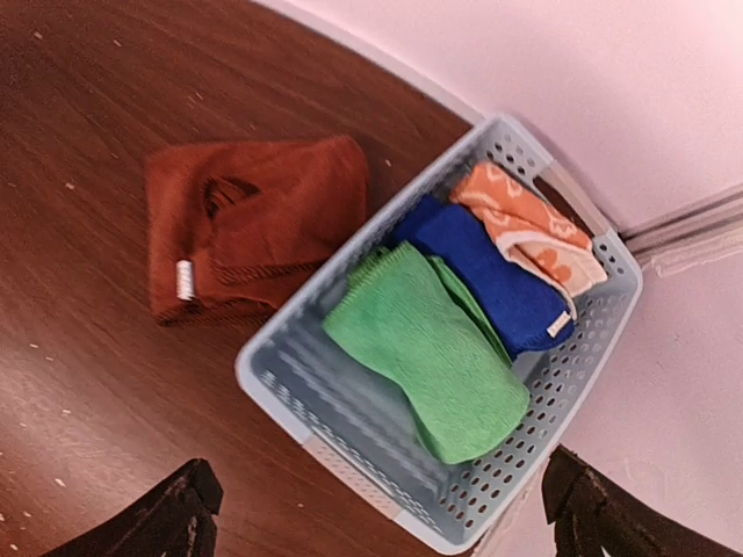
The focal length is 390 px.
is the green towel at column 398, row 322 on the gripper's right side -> yes
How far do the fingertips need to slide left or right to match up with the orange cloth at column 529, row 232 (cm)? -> right by 11 cm
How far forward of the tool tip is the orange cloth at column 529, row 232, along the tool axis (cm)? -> about 21 cm
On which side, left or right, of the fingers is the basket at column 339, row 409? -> left
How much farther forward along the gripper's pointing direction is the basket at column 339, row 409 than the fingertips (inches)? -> about 7 in
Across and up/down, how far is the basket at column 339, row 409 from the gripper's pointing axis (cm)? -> left by 3 cm; down by 14 cm
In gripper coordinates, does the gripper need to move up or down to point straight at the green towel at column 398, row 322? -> down
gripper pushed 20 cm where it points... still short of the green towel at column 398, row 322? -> no
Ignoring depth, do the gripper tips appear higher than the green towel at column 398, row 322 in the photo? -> no
